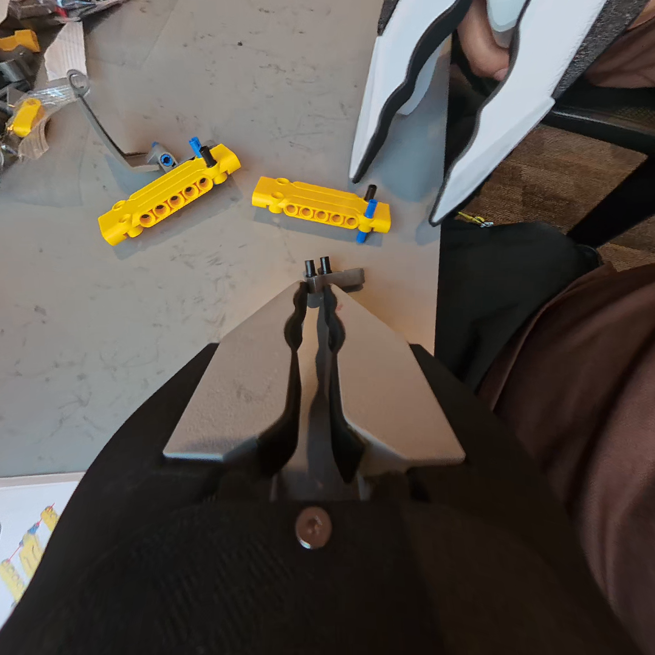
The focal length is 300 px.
Query: What's the as-the-crow-flies distance from point (26, 123) to point (460, 236)?
A. 578 millimeters B. 309 millimeters C. 88 millimeters D. 165 millimeters
Result: B
Query: As seen in the photo, which lies farther from the camera: point (547, 39) or point (44, 97)?
A. point (44, 97) B. point (547, 39)
Result: A
Query: Please tell me the depth of point (26, 123) as seen from the camera.
A. 144 millimeters B. 1381 millimeters C. 306 millimeters D. 651 millimeters
Result: A
Query: Tell me how far it is between point (547, 39) and point (305, 232).
A. 72 millimeters B. 125 millimeters
Result: B
Query: Which has the larger depth value, point (305, 232) or point (460, 236)?
A. point (305, 232) B. point (460, 236)
Result: B
